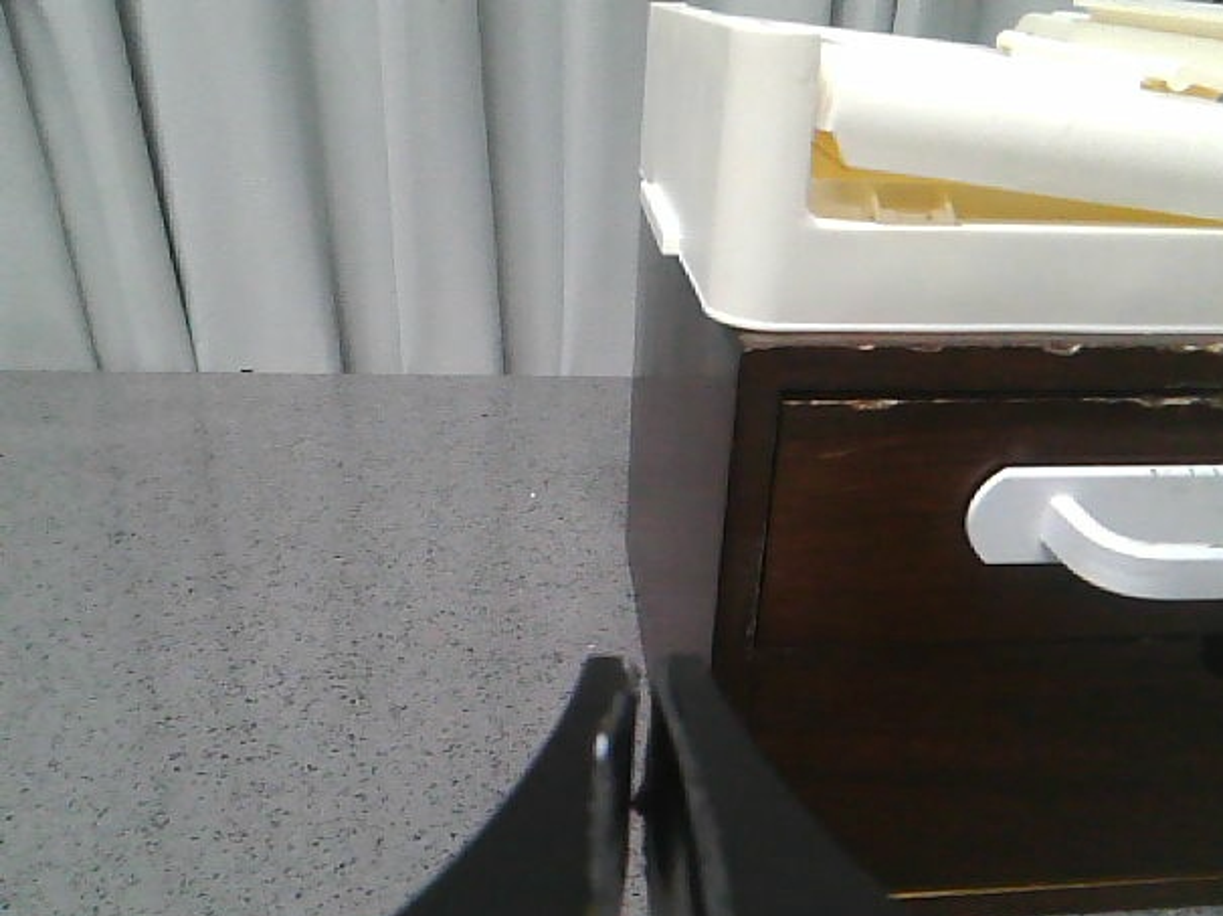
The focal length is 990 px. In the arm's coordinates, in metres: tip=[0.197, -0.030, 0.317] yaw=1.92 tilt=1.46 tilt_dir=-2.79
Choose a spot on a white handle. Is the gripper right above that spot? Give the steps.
White handle: at (1143, 530)
Going straight down, the gripper lands: below the image
Offset right in the image ≈ 0.142 m
Offset up in the image ≈ 0.147 m
Image right, in the arm's axes = (cos(yaw), sin(yaw)) = (cos(1.92), sin(1.92)) = (-0.342, 0.940)
Image up, in the arm's axes = (-sin(yaw), cos(yaw)) = (-0.940, -0.342)
Move = offset right · image right + offset up · image up = 0.142 · (-0.342, 0.940) + 0.147 · (-0.940, -0.342) = (-0.187, 0.083) m
Target = tip + move = (0.197, -0.030) + (-0.187, 0.083) = (0.010, 0.053) m
Distance to move = √((-0.187)² + 0.083²) = 0.205 m
Lined up (within 0.02 m)? 0.205 ≥ 0.02, so no
